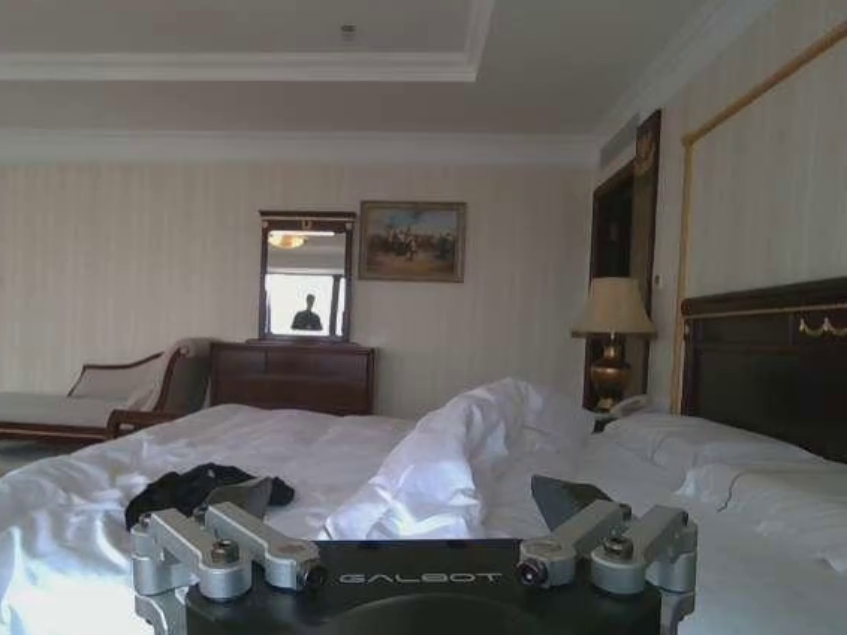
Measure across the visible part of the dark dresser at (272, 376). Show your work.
Real span ≈ 112.2 cm
Opposite edges: (212, 374), (373, 380)
Span in pixels = sqrt((373 - 212)^2 + (380 - 374)^2) = 161 px
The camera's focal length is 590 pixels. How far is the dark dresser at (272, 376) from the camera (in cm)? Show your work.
Depth = focal length * real span / span in pixels = 590 * 112.2 / 161 = 411.2 cm
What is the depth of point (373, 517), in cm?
87.6
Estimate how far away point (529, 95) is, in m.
3.631
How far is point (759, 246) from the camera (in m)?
2.182
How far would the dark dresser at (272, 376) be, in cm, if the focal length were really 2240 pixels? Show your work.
Depth = focal length * real span / span in pixels = 2240 * 112.2 / 161 = 1561.0 cm
